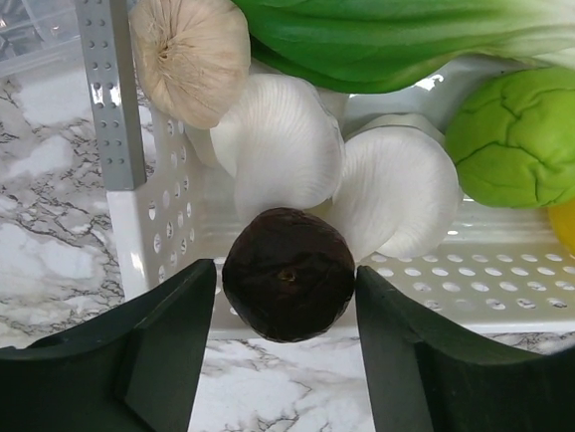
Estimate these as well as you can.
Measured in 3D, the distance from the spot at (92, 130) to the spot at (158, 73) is 102mm.
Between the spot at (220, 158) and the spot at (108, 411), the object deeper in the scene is the spot at (220, 158).
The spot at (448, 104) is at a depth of 214mm.
